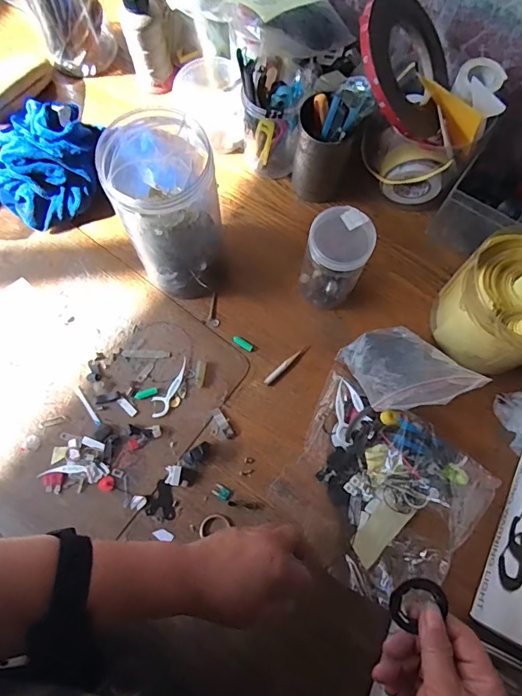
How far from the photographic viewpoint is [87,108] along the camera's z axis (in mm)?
613

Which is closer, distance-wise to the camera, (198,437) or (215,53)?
(198,437)

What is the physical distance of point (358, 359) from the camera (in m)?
0.504

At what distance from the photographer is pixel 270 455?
1.636ft

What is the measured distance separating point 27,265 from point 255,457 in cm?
36.5

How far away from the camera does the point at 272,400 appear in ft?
1.701

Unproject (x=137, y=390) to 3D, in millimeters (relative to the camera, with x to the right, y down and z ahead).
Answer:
(-139, 48, 514)

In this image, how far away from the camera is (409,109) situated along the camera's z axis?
1.527 ft

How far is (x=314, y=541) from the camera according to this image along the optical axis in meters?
0.463

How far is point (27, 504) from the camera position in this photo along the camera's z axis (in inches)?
18.60

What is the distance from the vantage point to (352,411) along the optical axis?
1.624 feet

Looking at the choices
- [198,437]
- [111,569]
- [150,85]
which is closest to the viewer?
[111,569]

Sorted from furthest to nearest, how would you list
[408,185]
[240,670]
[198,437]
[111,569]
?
[408,185] > [198,437] > [240,670] > [111,569]

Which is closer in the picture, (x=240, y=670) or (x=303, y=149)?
(x=240, y=670)

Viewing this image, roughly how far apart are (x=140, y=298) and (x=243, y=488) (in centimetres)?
25.3

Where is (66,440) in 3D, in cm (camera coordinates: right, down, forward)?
(-21.0, 10.0, 49.4)

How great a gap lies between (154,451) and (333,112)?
16.06 inches

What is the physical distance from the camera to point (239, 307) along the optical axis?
0.553 metres

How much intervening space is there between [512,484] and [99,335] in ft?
1.592

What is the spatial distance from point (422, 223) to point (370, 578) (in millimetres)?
415

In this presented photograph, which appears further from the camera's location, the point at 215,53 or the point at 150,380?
the point at 215,53

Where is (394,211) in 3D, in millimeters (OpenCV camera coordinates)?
(172, -176, 593)

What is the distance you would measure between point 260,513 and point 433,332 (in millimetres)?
283
